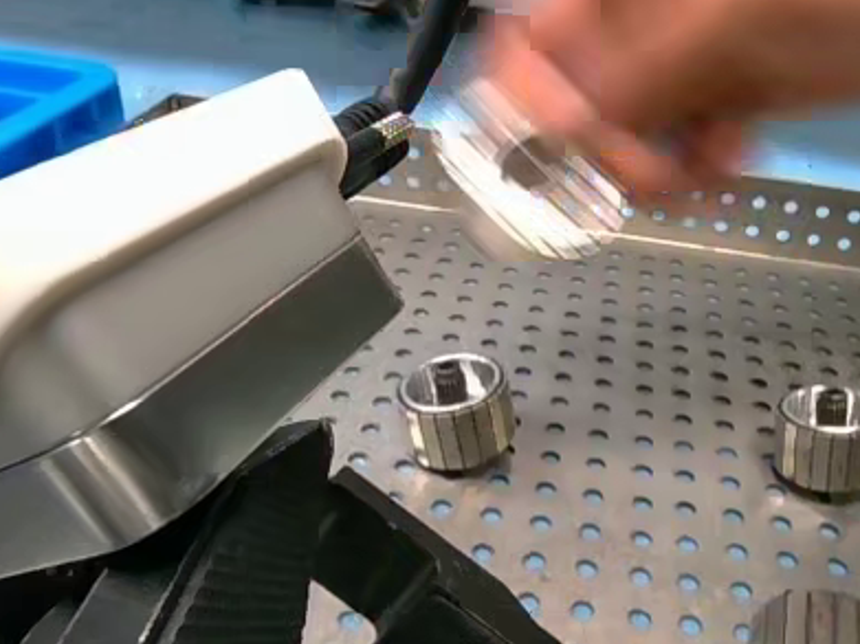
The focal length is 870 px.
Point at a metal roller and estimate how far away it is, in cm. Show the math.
Pixel: (454, 398)
Edge pixels: (444, 357), (472, 468)
Size in pixels = sqrt((472 - 444)^2 + (468 - 357)^2) = 114 px
Real size ≈ 3.6 cm
Distance = focal length * real size / size in pixels = 870 * 3.6 / 114 = 27.5 cm
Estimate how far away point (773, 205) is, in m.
0.395
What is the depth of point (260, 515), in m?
0.079
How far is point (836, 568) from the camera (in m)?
0.243
